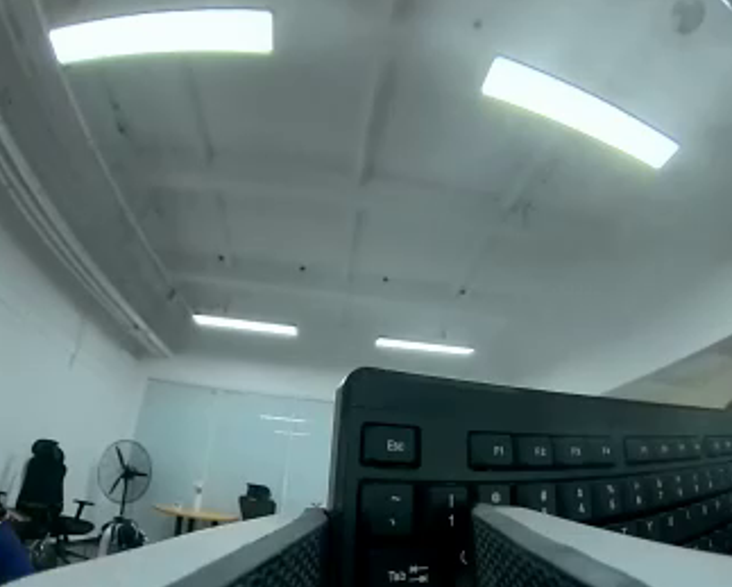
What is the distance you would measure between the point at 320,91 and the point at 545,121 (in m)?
1.746

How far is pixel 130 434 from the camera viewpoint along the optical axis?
12.842 ft

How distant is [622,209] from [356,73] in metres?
2.871

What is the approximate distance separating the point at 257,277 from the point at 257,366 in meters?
1.331

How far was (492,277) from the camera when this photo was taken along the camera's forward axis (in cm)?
424.5

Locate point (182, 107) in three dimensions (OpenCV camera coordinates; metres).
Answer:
(-1.522, -1.564, 2.569)

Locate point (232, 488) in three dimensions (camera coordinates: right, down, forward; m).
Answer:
(-1.726, 2.395, 3.753)

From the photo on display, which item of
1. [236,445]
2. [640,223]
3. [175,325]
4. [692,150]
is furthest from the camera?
[175,325]

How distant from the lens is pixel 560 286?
4165 millimetres

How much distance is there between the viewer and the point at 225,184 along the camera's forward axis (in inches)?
121.79

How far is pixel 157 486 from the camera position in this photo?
11.883 ft

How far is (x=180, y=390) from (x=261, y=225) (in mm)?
2602

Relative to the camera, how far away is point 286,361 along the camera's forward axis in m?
4.863

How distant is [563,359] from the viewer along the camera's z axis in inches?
153.22

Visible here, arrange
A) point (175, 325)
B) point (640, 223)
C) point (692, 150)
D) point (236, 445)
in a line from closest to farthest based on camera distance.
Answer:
1. point (692, 150)
2. point (640, 223)
3. point (236, 445)
4. point (175, 325)

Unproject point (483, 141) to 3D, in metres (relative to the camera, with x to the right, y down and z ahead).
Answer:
(0.957, -1.290, 2.684)

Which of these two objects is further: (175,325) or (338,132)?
(175,325)

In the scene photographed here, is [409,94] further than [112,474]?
No

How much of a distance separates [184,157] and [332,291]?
7.330ft

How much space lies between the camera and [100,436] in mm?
3474

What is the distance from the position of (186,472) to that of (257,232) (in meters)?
3.129

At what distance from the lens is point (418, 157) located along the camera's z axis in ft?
9.546

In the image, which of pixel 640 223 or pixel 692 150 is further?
pixel 640 223
